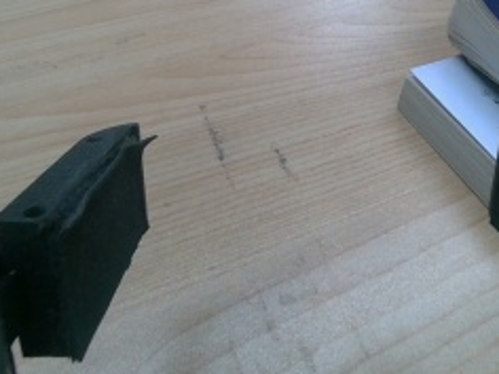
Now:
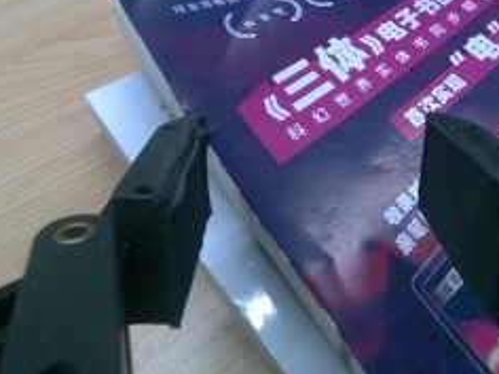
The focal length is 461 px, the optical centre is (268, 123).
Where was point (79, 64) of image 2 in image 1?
[362, 45]
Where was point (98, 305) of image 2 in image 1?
on the gripper
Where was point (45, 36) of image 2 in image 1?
[324, 16]
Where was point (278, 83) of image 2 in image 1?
out of view
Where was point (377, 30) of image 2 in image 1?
out of view
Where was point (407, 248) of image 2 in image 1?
out of view
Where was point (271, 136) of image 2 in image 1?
out of view
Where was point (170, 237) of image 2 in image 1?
on the gripper
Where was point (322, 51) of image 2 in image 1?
out of view
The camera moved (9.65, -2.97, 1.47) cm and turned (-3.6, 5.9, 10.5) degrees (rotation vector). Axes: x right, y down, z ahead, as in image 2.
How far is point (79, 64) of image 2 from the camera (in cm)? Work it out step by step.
Same point in image 1: (362, 45)
Lens distortion: small
Without the rotation = (362, 45) rotated by (3.6, -5.9, -10.5) degrees = (296, 5)
Parallax in x = 296 - 79 = 217 px
Pixels from centre = 296 - 268 = 28 px
Depth = (focal length × move right - pixels from centre × move ahead) / parallax = (461 × 9.65 - 28 × 1.47) / 217 = (4448.65 - 41.16) / 217 = 4407.49 / 217 = 20.3 cm
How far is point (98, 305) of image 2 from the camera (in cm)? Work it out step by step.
Same point in image 1: it moves with the camera, so can't triangulate
Depth ≈ 5.2 cm
